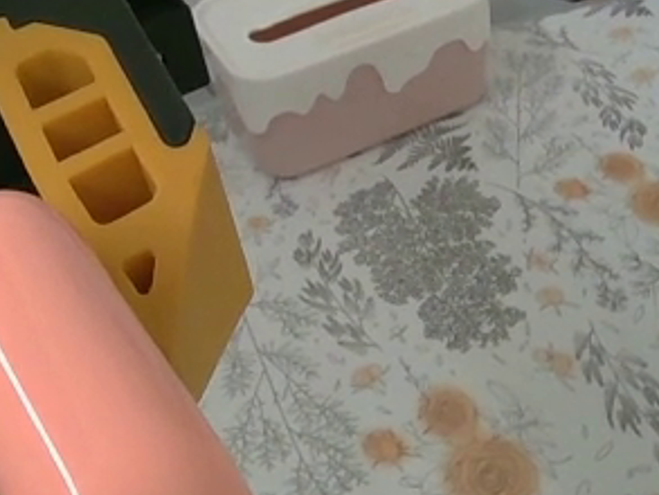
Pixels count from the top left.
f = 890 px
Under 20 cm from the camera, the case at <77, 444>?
Yes
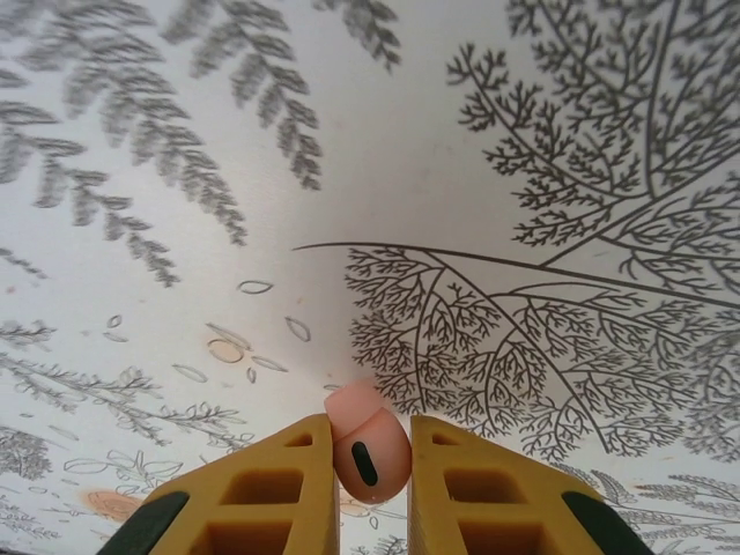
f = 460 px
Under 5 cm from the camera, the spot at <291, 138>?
No
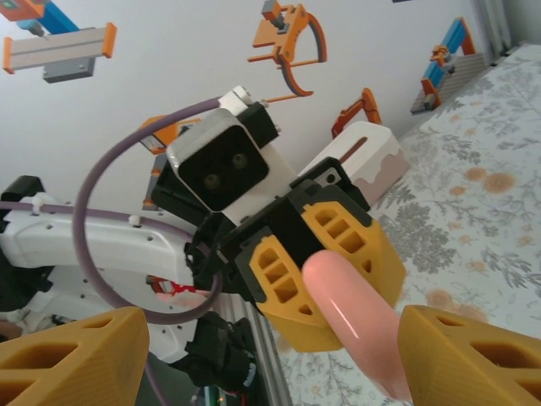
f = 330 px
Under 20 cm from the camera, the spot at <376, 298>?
Yes
